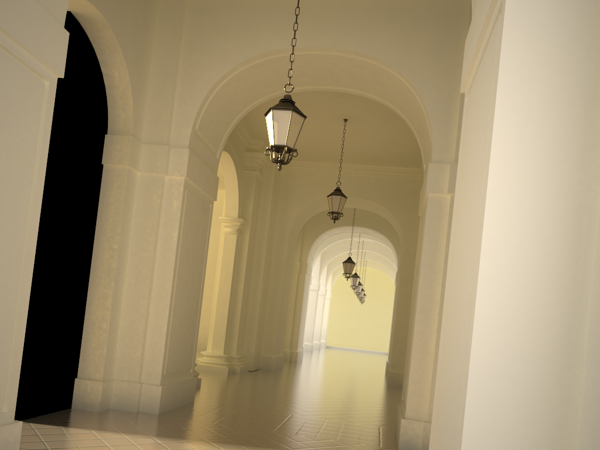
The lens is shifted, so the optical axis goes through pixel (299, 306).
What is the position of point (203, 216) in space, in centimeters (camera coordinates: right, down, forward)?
(-164, -153, 867)

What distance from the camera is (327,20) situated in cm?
753

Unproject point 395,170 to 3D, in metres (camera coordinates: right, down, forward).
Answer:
(2.89, -4.15, 15.59)

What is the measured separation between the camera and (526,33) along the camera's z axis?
2710mm

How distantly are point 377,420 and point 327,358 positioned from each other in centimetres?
1565

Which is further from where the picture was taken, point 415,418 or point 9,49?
point 415,418

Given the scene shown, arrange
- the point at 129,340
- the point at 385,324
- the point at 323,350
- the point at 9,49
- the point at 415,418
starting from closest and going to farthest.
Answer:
the point at 9,49, the point at 415,418, the point at 129,340, the point at 323,350, the point at 385,324

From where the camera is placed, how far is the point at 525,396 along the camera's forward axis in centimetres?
262

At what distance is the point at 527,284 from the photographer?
8.69 feet

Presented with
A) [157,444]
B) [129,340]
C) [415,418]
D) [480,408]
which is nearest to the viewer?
[480,408]

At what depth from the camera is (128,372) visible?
7.63 meters

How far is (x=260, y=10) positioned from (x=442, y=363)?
6449mm

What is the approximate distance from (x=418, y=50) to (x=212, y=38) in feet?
10.1

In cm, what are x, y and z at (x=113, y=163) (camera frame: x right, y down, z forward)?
(-270, -208, 744)

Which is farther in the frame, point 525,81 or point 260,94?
point 260,94

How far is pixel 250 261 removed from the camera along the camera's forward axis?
14.9 m

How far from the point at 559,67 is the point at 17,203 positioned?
412cm

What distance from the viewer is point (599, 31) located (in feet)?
8.71

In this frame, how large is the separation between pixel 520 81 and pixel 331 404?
8359 mm

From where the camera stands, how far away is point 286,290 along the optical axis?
1681 cm

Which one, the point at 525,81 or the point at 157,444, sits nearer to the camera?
the point at 525,81

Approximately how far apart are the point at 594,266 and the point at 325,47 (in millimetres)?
6206

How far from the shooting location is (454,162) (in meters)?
7.01
